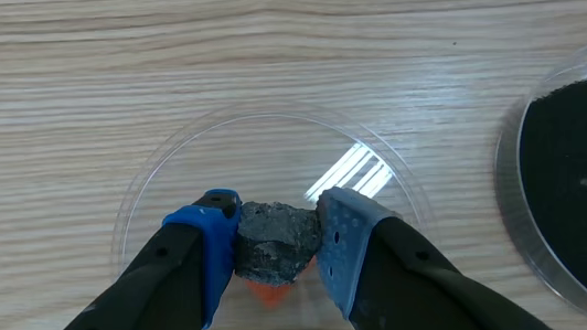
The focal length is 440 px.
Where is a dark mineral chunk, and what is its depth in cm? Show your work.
Location: (278, 236)
Edge pixels: (236, 236), (315, 251)
Span in the image = √((315 − 236)² + (251 − 236)²) = 80 px
Physical span ≈ 2.5 cm
Distance from the camera = focal length × physical span / span in the image = 440 × 2.5 / 80 = 13.8 cm
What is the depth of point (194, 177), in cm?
13.9
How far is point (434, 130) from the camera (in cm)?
14.0
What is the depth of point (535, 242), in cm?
12.7
